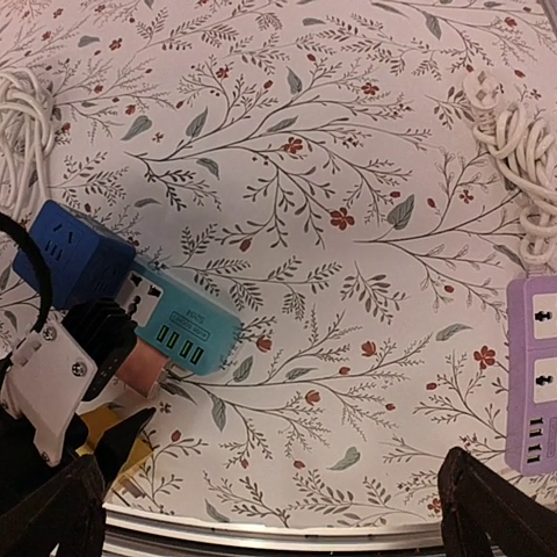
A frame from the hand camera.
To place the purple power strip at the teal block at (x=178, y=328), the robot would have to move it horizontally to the left in the image.
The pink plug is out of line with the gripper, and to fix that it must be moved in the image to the right.
